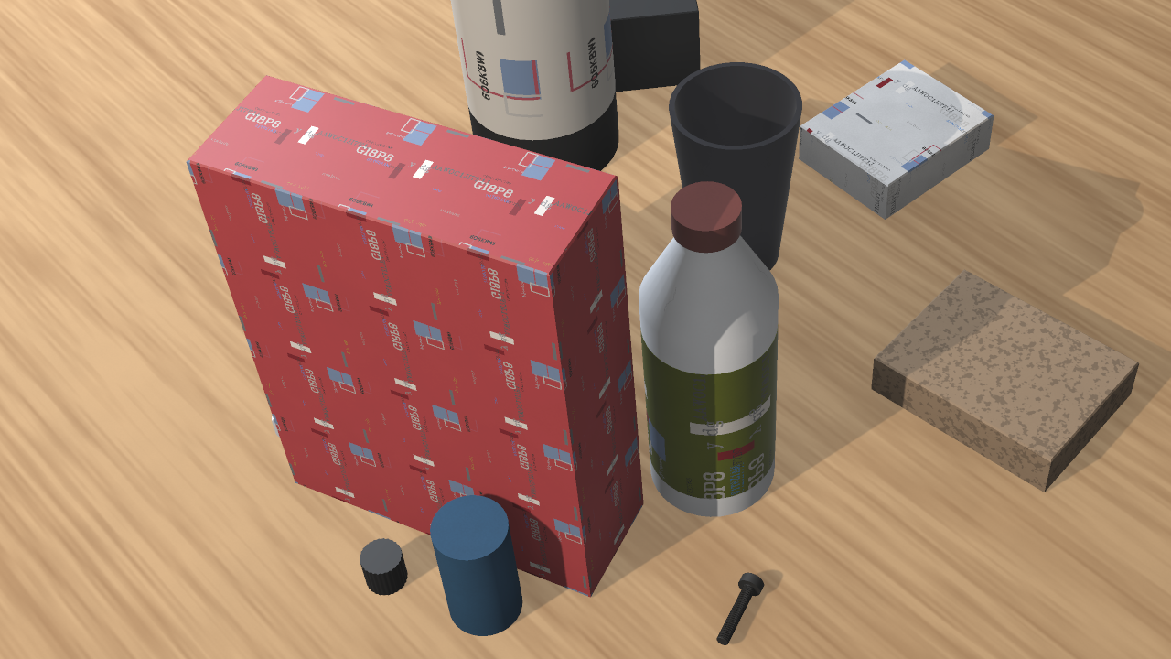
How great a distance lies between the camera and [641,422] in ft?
2.797

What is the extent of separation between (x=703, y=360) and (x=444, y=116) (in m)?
0.364

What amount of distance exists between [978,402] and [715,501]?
0.139m

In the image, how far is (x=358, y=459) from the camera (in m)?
0.792

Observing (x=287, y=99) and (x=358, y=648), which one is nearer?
(x=287, y=99)

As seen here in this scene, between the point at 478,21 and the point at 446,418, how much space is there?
0.264 meters

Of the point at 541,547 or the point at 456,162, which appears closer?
the point at 456,162

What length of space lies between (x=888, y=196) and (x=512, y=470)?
0.310 m

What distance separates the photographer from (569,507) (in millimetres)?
733

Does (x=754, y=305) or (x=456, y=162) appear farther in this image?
(x=754, y=305)

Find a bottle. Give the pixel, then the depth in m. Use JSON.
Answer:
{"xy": [710, 358], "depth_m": 0.721}

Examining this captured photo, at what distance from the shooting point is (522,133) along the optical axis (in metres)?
0.941

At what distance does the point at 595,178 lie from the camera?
0.651m

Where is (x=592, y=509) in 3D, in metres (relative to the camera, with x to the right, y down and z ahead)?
(0.003, 0.081, 0.746)

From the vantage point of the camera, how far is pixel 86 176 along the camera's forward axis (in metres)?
1.012

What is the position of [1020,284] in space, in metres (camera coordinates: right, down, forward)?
(0.237, -0.025, 0.897)

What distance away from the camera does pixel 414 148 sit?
0.671m

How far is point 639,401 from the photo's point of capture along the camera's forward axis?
86.2cm
